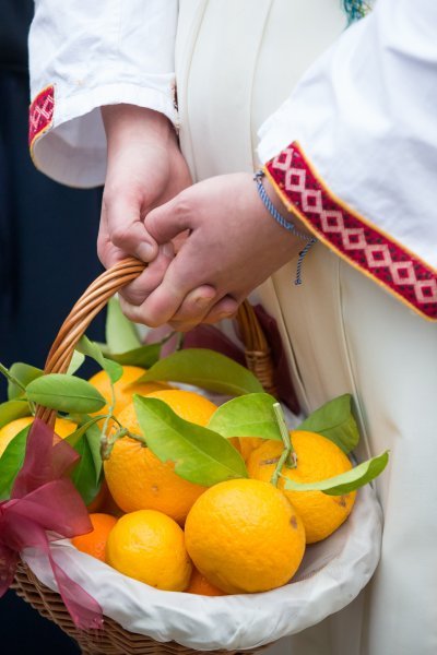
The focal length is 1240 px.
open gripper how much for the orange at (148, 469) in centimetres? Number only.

9.5

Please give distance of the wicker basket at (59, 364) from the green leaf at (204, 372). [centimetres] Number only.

15.5

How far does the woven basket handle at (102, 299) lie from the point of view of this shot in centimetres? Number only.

88.2

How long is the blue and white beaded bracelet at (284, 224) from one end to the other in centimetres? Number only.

8.4

